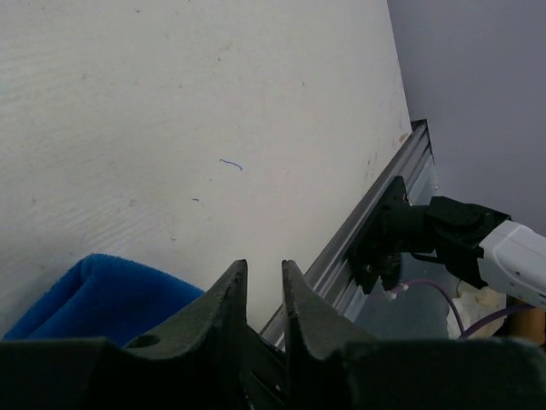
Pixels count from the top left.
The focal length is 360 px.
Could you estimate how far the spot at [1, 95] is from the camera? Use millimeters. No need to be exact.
That's 163 millimetres.
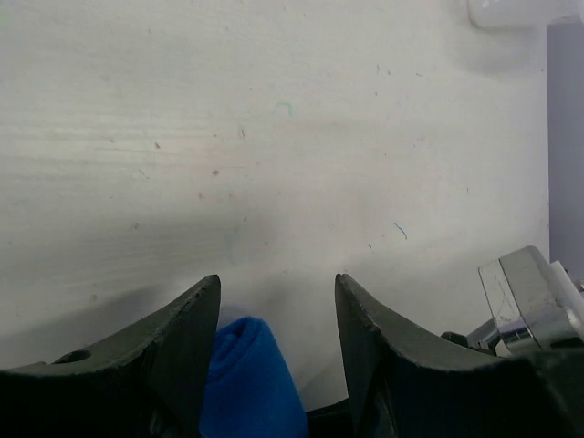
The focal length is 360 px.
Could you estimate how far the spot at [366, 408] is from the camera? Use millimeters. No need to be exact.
That's 90 millimetres.
